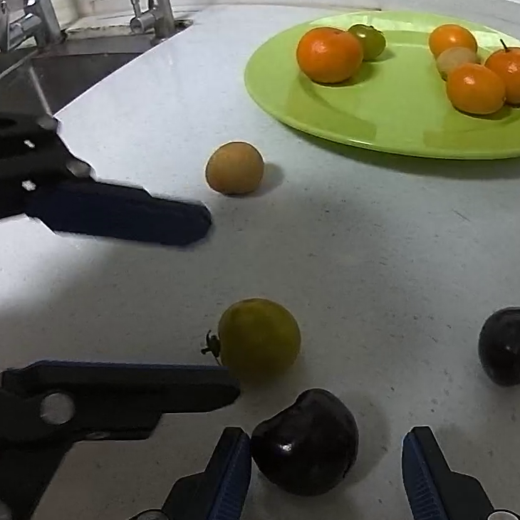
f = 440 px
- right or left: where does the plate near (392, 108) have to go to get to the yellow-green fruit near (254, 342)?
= left
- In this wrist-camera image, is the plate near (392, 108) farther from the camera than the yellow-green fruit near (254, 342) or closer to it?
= farther
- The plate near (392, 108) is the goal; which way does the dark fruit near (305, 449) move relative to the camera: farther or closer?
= farther
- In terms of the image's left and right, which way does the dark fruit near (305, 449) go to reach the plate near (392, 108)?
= right
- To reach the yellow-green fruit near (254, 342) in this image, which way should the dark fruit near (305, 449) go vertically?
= up
